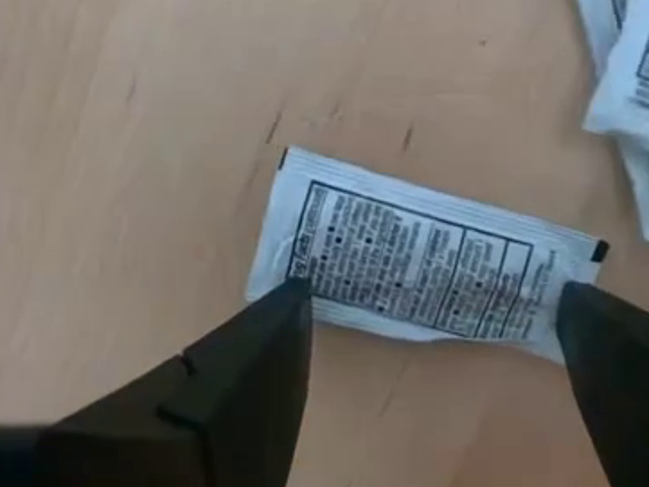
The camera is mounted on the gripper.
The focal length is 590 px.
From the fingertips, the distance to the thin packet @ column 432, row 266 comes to 1 centimetre.
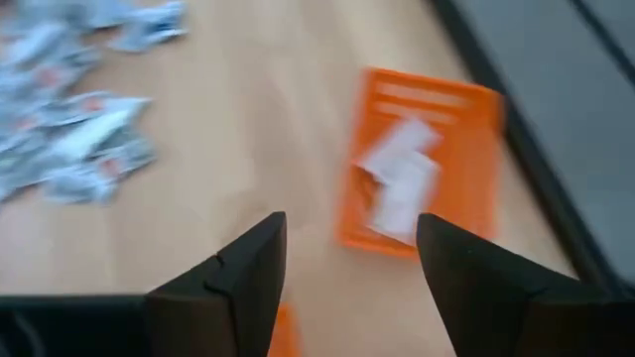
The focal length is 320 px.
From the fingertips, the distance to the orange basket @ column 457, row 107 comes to 23 centimetres.
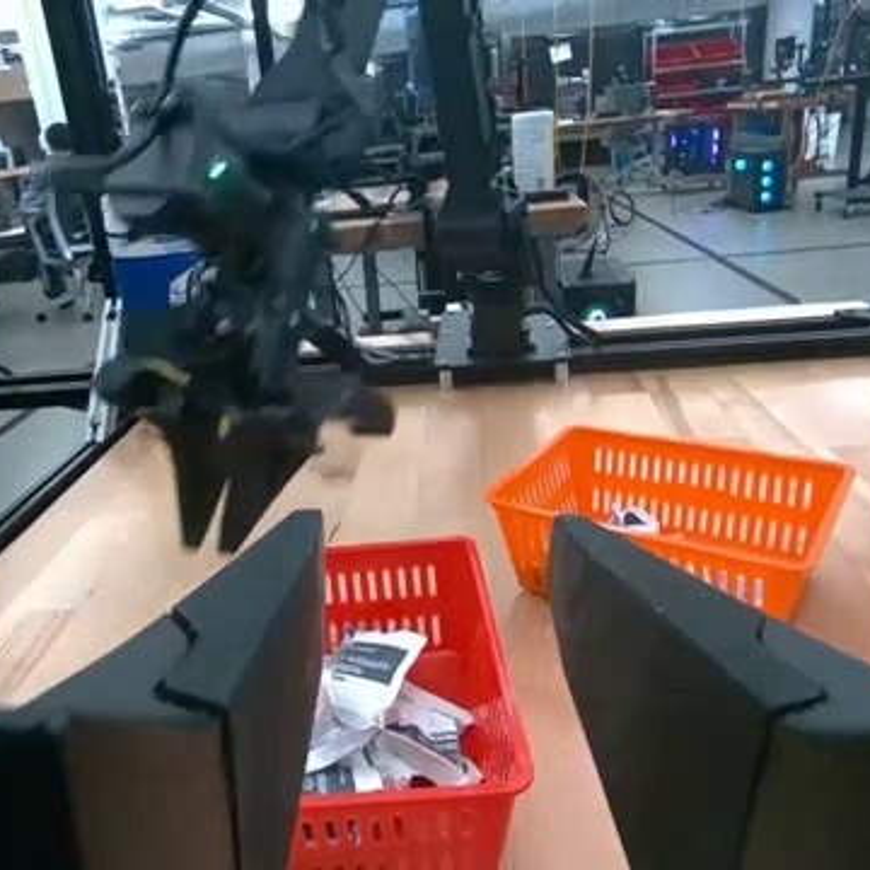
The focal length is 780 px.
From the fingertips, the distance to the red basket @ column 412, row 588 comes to 27 centimetres.
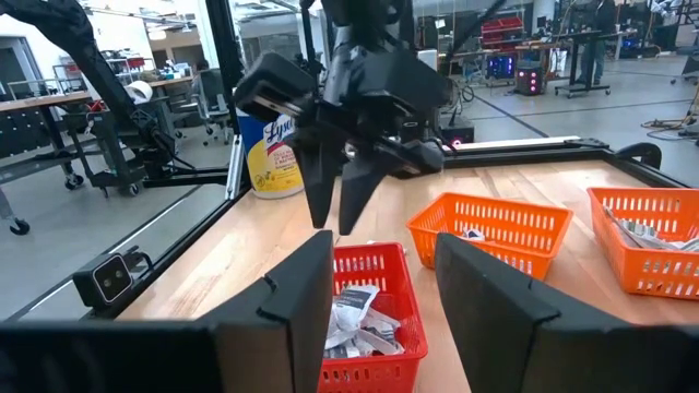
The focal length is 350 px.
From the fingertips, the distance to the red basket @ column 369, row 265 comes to 27 centimetres.
